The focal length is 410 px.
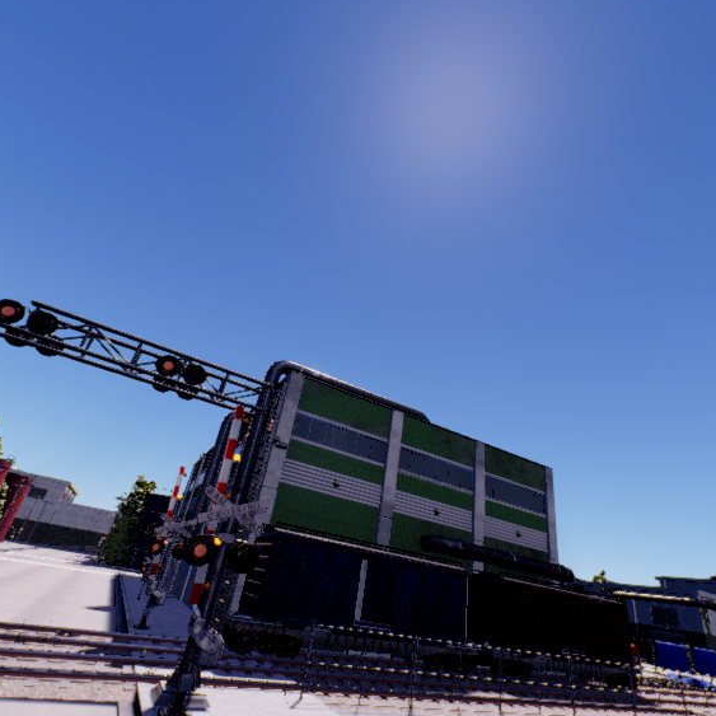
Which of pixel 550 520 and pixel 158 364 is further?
pixel 550 520

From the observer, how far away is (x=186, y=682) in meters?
9.17

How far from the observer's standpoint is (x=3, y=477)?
65.3 meters

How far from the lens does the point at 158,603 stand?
62.6 ft

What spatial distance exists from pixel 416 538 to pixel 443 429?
840 centimetres

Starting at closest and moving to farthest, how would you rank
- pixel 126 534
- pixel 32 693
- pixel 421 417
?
pixel 32 693 → pixel 421 417 → pixel 126 534

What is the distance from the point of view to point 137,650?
1438 centimetres

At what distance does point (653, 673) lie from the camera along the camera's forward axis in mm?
42613

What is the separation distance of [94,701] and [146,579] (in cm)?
2270

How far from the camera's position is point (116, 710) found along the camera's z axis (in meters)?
9.68

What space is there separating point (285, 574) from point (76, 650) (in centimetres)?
743

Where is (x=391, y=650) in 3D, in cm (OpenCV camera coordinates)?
(155, 1380, 1834)

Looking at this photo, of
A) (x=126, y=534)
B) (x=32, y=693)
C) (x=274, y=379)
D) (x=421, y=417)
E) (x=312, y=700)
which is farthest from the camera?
(x=126, y=534)

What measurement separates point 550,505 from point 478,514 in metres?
8.26

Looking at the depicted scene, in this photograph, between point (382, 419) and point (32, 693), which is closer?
point (32, 693)

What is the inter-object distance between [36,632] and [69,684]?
6.60 m

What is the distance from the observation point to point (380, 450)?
28.1m

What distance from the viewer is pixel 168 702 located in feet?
31.4

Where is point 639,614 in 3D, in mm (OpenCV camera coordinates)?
(47655, 44283, 66904)

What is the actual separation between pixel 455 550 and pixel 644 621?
65788 millimetres

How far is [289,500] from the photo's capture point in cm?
2364

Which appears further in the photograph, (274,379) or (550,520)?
(550,520)

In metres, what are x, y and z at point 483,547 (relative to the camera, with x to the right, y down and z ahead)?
(8.68, 13.35, 27.41)
